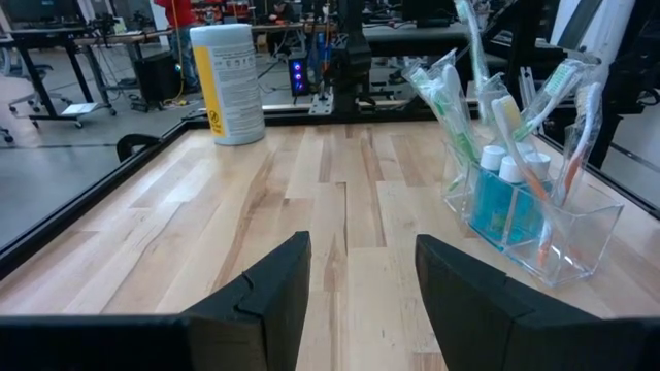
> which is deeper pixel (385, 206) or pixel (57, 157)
Pixel (57, 157)
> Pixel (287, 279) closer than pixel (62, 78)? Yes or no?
Yes
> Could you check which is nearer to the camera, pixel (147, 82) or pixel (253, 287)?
Pixel (253, 287)
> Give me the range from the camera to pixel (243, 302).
6.3 cm
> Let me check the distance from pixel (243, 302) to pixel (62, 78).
482.3 cm
